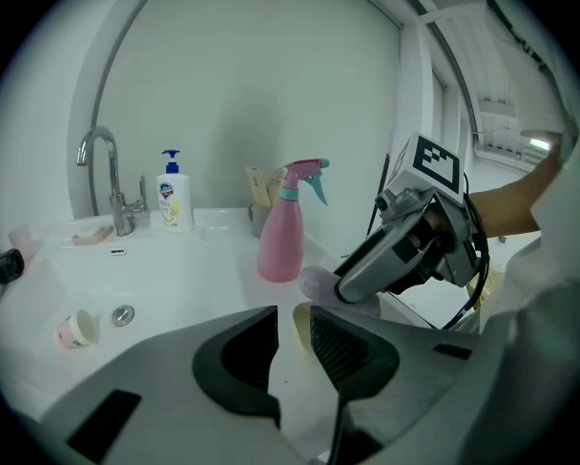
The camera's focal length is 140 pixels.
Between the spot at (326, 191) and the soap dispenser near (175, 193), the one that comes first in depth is the soap dispenser near (175, 193).
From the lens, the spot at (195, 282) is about 0.21 m away.
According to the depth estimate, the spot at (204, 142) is 0.44 m from the camera.
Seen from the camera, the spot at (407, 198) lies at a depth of 0.12 m.
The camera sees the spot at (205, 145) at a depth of 0.44 m.
